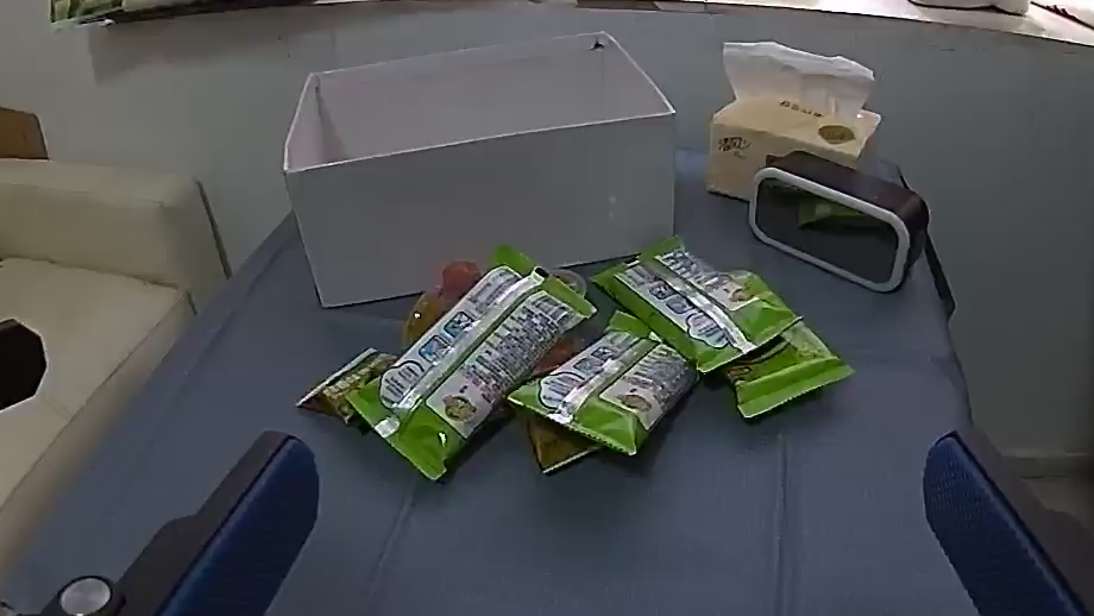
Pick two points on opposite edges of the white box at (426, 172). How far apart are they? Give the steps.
True size ≈ 28.1 cm
Opposite edges: (290, 195), (672, 131)
Apparent size = √((672 − 290)² + (195 − 131)²) = 387 px
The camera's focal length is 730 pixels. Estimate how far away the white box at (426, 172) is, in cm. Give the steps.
Depth = focal length × true size ÷ apparent size = 730 × 28.1 ÷ 387 = 53.0 cm
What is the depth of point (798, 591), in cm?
33.3
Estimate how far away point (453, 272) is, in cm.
52.3
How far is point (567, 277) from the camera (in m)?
0.538
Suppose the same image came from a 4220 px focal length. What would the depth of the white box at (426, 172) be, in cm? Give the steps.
Depth = focal length × true size ÷ apparent size = 4220 × 28.1 ÷ 387 = 306.4 cm
